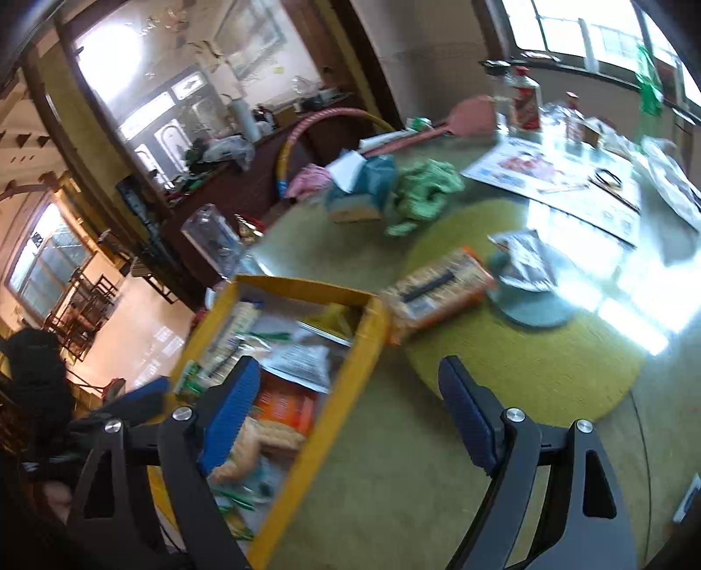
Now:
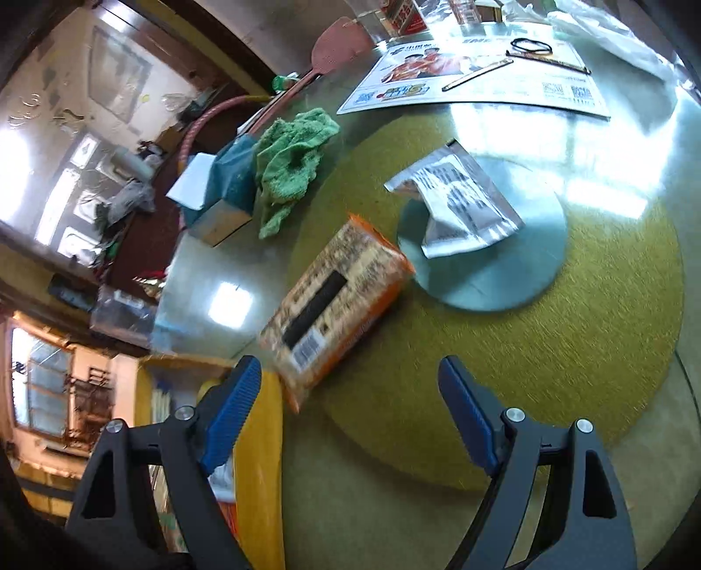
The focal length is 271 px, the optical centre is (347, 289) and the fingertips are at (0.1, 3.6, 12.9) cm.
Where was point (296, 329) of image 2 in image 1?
[413, 293]
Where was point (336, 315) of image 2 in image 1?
[446, 294]
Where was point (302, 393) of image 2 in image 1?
[403, 333]
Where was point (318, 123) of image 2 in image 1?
[452, 178]
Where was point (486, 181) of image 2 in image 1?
[545, 258]
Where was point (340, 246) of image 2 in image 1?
[456, 258]
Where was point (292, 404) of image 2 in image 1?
[392, 339]
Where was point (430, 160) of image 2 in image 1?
[518, 233]
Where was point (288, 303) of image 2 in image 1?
[410, 277]
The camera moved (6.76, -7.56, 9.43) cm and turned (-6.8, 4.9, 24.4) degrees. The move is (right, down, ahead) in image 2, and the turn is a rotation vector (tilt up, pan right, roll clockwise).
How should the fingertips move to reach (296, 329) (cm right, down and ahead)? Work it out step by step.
Same point in image 1: (413, 293)
Lens distortion: small
Without the rotation = (413, 293) rotated by (6.8, -4.9, -24.4) degrees = (379, 239)
Disparity in y = 239 - 329 = -90 px
Pixels from centre = 239 - 289 = -50 px
Depth = (focal length × move down - pixels from centre × move ahead) / disparity = (271 × (-7.56) - (-50) × 9.43) / (-90) = (-2048.76 - (-471.5)) / (-90) = -1577.26 / (-90) = 17.5 cm
Right of the camera = (x - centre x) × depth / focal length = (296 - 347) × 17.5 / 271 = -3.3 cm
Down from the camera = (y - centre y) × depth / focal length = (329 - 289) × 17.5 / 271 = 2.6 cm
From the fingertips = (right, down, depth) - fingertips = (-3.3, 2.6, 17.5) - (0.1, 3.6, 12.9) = (-3.4, -1.0, 4.6) cm
Between the fingers? no
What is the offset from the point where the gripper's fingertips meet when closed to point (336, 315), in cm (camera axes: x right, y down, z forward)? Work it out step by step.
Same point in image 1: (446, 294)
Lens distortion: small
Without the rotation = (446, 294) rotated by (6.8, -4.9, -24.4) degrees = (409, 227)
Disparity in y = 227 - 315 = -88 px
Pixels from centre = 227 - 289 = -62 px
Depth = (focal length × move down - pixels from centre × move ahead) / disparity = (271 × (-7.56) - (-62) × 9.43) / (-88) = (-2048.76 - (-584.66)) / (-88) = -1464.1 / (-88) = 16.6 cm
Right of the camera = (x - centre x) × depth / focal length = (336 - 347) × 16.6 / 271 = -0.7 cm
Down from the camera = (y - centre y) × depth / focal length = (315 - 289) × 16.6 / 271 = 1.6 cm
From the fingertips = (right, down, depth) - fingertips = (-0.7, 1.6, 16.6) - (0.1, 3.6, 12.9) = (-0.8, -2.0, 3.7) cm
Between the fingers? no
